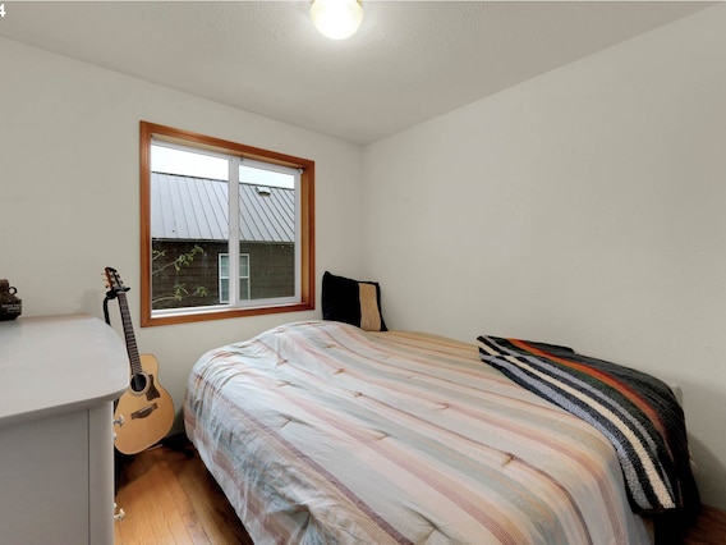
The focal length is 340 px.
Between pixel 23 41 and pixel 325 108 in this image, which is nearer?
pixel 23 41

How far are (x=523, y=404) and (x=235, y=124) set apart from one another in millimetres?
2566

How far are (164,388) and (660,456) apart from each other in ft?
8.24

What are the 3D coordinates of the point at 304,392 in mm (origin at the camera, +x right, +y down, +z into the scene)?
(-272, 556, 1576)

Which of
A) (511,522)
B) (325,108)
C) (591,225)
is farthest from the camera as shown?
(325,108)

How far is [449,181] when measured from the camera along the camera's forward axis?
2680 millimetres

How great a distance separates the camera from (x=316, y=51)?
6.12 feet

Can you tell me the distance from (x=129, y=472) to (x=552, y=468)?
212cm

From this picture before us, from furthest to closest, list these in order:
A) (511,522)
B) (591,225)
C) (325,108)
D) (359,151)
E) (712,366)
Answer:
(359,151), (325,108), (591,225), (712,366), (511,522)

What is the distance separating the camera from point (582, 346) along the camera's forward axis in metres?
2.02

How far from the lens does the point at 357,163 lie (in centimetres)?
337

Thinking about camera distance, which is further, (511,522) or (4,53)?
(4,53)

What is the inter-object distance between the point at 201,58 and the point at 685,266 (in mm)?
2769

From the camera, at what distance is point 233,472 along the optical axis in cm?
136

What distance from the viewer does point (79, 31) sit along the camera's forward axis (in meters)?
1.67

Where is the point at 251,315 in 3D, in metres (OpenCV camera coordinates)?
(-0.88, 0.34, 2.64)

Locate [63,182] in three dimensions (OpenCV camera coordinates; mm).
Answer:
(-1678, -504, 1867)

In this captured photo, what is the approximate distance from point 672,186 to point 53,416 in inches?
97.3

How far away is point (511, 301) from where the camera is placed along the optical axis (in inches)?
92.0

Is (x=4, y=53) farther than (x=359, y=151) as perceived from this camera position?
No

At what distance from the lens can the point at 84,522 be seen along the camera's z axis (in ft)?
2.09

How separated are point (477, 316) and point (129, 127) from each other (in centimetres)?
264

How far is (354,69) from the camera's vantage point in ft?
6.73
